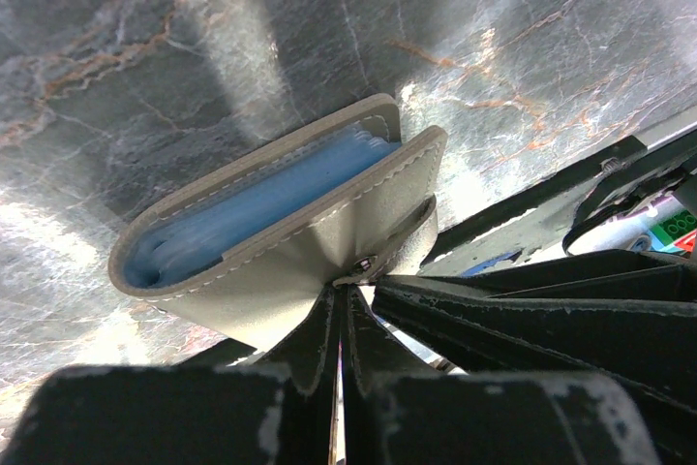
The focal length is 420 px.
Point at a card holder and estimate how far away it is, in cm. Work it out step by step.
Position in the image: (309, 217)
Endpoints: (154, 304), (441, 155)
Span in the image = √((441 − 154)² + (304 − 155)²) = 323 px
Physical span ≈ 7.4 cm
Distance = focal length × physical span / span in the image = 420 × 7.4 / 323 = 9.6 cm
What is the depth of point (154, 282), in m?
0.090
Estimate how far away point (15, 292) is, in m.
0.093
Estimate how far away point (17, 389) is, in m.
0.132
